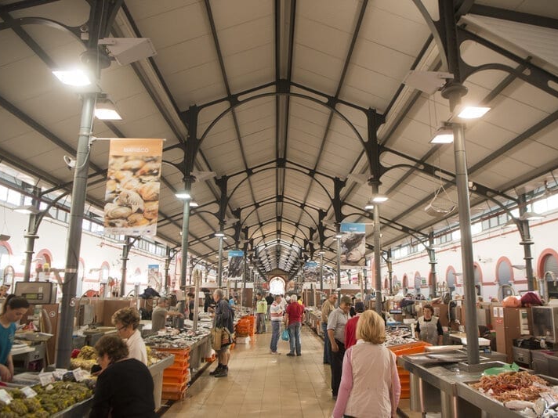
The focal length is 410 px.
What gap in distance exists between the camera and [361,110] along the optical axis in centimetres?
1081

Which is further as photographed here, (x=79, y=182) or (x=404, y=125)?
(x=404, y=125)

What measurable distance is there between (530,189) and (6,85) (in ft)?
42.2

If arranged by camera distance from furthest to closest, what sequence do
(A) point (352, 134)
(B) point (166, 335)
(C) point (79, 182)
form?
(A) point (352, 134)
(B) point (166, 335)
(C) point (79, 182)

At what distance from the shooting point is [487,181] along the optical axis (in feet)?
40.2

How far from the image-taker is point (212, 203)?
61.8 ft

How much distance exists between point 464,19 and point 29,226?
11.8 metres

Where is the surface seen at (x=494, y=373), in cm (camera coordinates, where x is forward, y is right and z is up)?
(438, 228, -175)

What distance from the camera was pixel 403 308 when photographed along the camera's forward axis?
14478 millimetres

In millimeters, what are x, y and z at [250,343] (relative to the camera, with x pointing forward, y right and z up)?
(13918, -966, -4533)

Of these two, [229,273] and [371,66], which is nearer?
[371,66]

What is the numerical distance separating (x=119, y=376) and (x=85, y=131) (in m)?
3.07

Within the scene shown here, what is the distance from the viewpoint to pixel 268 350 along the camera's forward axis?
12.1m

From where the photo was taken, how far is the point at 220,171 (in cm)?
1595

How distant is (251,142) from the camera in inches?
575

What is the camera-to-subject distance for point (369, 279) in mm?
32434

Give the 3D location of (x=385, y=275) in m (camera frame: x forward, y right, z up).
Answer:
(32.16, 8.32, -5.21)

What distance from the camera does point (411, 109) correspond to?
9.74 m

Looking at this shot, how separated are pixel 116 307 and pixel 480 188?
1071 cm

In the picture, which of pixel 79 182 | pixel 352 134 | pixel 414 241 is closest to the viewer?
pixel 79 182

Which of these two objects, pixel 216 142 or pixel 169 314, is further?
pixel 216 142

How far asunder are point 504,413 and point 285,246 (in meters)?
37.5

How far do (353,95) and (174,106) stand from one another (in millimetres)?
4515
